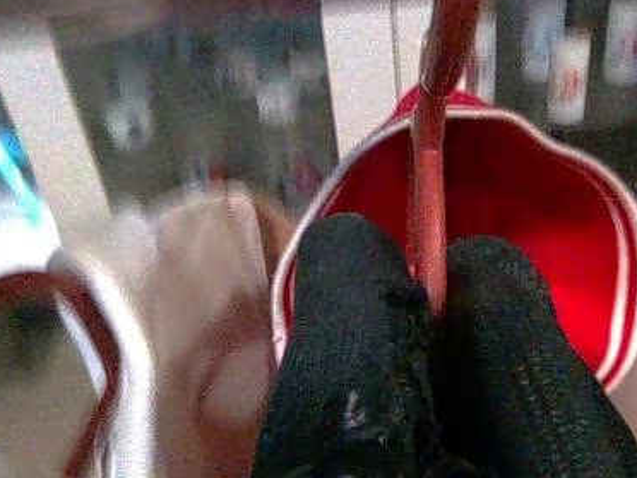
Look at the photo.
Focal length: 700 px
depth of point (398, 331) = 6.8 centimeters
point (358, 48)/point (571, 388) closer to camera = Point (571, 388)
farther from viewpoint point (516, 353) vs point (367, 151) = Point (367, 151)
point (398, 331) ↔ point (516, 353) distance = 1.2 centimeters
